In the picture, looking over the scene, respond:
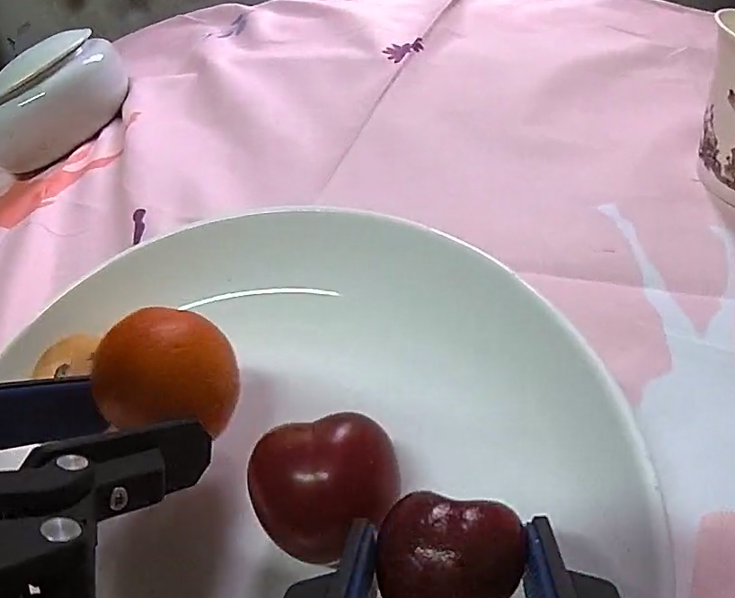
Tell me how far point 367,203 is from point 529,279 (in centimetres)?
8.9

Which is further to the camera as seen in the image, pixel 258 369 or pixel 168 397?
pixel 258 369

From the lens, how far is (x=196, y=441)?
13.5 centimetres

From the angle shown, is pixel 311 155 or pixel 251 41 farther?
pixel 251 41

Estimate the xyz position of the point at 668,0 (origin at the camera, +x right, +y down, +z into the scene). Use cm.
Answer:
(46.8, -53.0, 73.2)

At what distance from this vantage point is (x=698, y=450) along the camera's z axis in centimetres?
14.3

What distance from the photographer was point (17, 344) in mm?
198

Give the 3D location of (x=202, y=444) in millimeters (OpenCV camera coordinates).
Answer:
(-44, 36, 137)

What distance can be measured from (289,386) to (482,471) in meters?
0.07

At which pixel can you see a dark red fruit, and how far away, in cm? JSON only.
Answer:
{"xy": [448, 559], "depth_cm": 9.8}

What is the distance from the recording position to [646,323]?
18.1 centimetres

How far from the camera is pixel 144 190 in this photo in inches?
11.87

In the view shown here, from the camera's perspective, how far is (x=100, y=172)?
352 mm

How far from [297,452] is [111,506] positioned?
0.05 meters

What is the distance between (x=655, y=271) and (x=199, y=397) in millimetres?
171

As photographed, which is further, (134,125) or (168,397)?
(134,125)

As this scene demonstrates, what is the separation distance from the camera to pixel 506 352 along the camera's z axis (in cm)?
16.0

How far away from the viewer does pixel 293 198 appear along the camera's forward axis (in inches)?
10.81
